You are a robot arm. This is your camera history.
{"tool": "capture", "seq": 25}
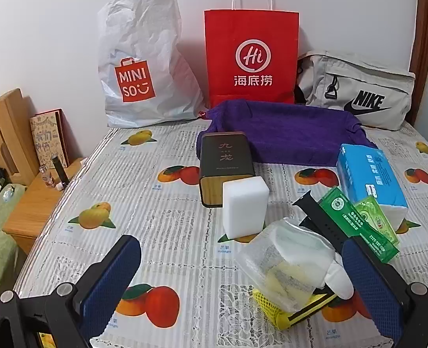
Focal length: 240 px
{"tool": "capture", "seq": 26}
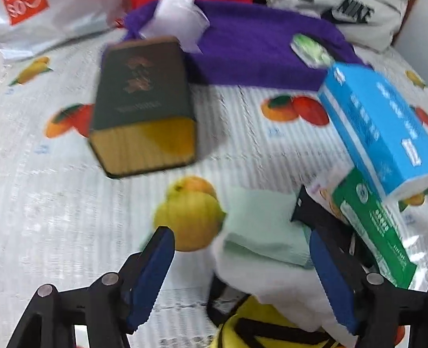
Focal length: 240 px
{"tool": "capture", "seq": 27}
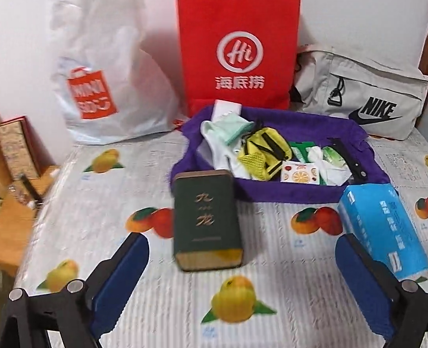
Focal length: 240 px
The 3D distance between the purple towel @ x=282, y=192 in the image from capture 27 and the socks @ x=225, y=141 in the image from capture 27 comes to 12 centimeters.
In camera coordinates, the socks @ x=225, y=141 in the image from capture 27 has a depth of 39 centimeters.
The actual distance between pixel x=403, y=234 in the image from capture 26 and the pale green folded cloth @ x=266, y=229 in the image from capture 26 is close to 16 centimeters.
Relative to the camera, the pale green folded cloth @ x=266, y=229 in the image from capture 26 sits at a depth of 14 centimeters.
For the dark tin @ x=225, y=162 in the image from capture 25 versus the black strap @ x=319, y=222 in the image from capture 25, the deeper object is the dark tin.
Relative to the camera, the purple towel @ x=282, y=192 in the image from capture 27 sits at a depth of 35 centimeters.
